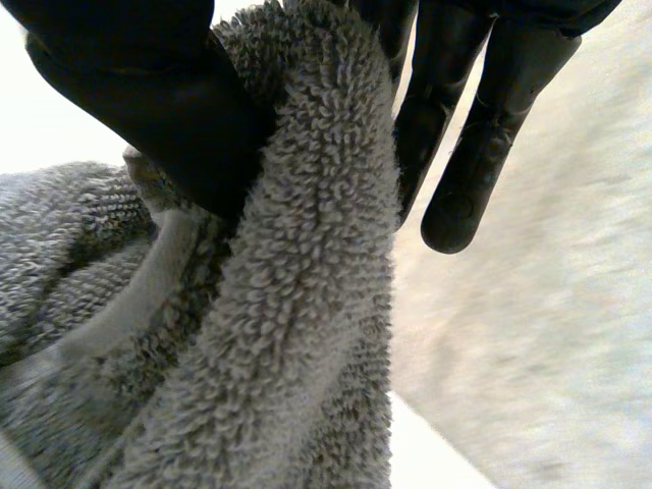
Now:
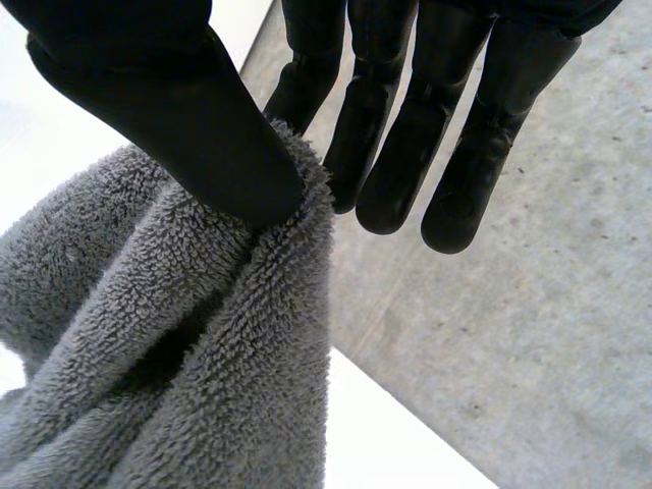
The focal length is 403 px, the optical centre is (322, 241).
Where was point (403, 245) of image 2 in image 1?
[466, 262]
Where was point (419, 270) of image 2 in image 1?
[484, 293]
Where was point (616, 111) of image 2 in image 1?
out of view
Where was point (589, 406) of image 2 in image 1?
out of view
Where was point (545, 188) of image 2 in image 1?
out of view
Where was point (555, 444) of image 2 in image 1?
out of view
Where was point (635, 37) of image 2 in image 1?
out of view
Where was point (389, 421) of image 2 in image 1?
[446, 476]
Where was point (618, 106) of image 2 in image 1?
out of view
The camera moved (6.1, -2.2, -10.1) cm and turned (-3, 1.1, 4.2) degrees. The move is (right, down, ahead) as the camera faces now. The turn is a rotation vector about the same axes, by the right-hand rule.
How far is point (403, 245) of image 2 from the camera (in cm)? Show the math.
In image 1: (466, 262)
Lens distortion: small
Corrected for the turn = (466, 262) rotated by (3, -1.1, -4.2) degrees = (458, 231)
Parallax in x = 458 - 403 = 55 px
Pixels from centre = 458 - 322 = 136 px
Depth = (focal length * move right - pixels from centre * move ahead) / parallax = (403 * 6.1 - 136 * (-10.1)) / 55 = (2458.3 - (-1373.6)) / 55 = 3831.9 / 55 = 69.7 cm
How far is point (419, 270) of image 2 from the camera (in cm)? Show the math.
In image 1: (484, 293)
Lens distortion: small
Corrected for the turn = (484, 293) rotated by (3, -1.1, -4.2) degrees = (477, 260)
Parallax in x = 477 - 419 = 58 px
Pixels from centre = 477 - 322 = 155 px
Depth = (focal length * move right - pixels from centre * move ahead) / parallax = (403 * 6.1 - 155 * (-10.1)) / 58 = (2458.3 - (-1565.5)) / 58 = 4023.8 / 58 = 69.4 cm
